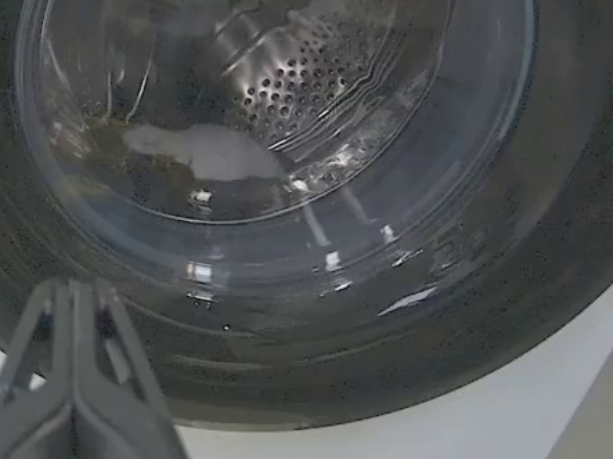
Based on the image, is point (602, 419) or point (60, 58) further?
point (602, 419)

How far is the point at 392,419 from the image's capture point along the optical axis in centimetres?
59.2

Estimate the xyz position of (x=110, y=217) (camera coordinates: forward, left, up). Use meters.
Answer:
(0.474, 0.138, 0.009)

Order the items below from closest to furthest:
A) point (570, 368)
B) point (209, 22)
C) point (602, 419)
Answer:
point (209, 22) < point (570, 368) < point (602, 419)

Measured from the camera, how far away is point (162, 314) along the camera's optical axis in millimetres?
468

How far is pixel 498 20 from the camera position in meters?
0.448

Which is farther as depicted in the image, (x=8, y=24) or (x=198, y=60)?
(x=198, y=60)

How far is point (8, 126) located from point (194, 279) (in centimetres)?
17.1

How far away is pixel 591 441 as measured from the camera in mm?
993

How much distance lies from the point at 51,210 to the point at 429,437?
1.206 feet

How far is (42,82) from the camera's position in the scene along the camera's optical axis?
416 millimetres

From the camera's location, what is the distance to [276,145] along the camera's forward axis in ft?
1.601

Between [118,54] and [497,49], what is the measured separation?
9.01 inches

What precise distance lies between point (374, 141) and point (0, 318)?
28.1cm

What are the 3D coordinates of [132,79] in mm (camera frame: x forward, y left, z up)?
(448, 114, 101)

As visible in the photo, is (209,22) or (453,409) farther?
(453,409)

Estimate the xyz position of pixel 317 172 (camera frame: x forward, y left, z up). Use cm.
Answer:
(49.8, -0.5, 3.9)

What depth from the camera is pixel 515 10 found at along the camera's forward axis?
438 millimetres

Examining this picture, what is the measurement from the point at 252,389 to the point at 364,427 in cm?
14.0

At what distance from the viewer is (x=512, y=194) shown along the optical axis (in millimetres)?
467

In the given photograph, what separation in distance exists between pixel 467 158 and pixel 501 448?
0.911ft

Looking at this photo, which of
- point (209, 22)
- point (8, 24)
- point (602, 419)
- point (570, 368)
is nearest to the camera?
point (8, 24)

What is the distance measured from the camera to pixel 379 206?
1.647ft
